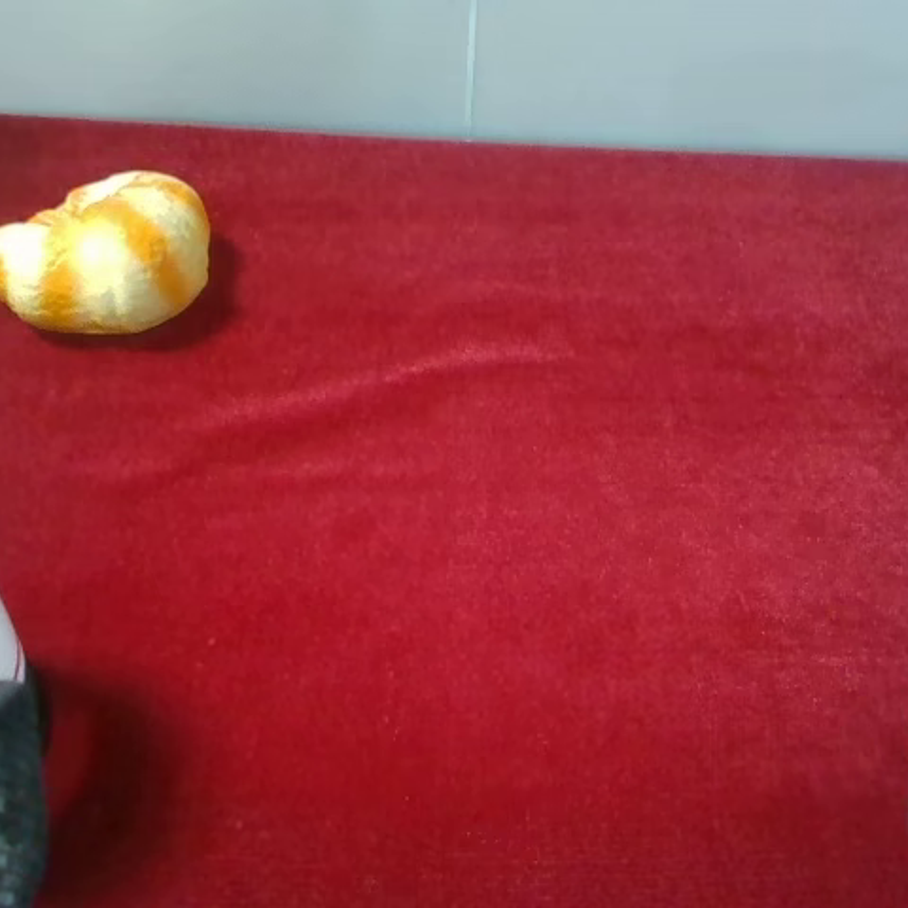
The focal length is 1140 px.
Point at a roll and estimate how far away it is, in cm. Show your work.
Location: (101, 252)
Endpoints: (4, 302), (208, 220)
Apparent size = sqrt((208 - 4)**2 + (302 - 220)**2) = 220 px
Real size ~ 10.3 cm
Depth = focal length * real size / apparent size = 1140 * 10.3 / 220 = 53.4 cm
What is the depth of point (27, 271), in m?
0.527
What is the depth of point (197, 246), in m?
0.553
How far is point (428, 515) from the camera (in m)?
0.479
